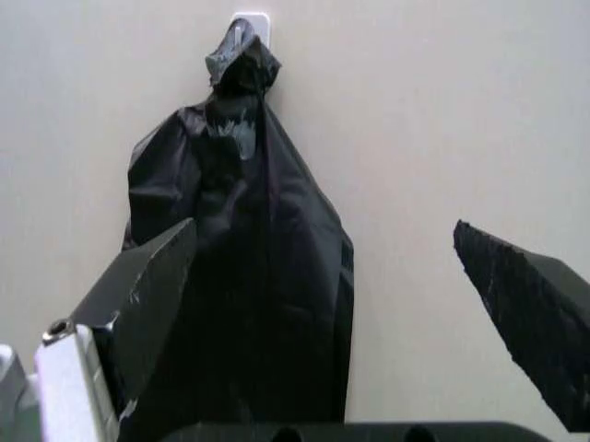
How far off is the point at (542, 135) from whoever took this picture?
A) 9.3 cm B) 5.1 cm C) 17.0 cm D) 30.9 cm
D
How far off is the point at (314, 54) from whoever took this picture?
A) 35.2 cm B) 21.5 cm
A
How far off is the point at (353, 92) from whoever took this picture?
A) 157.3 cm B) 34.6 cm C) 16.2 cm D) 73.8 cm
B
How far off is the point at (351, 313) from whoever took this picture?
A) 33.4 cm B) 23.7 cm
A
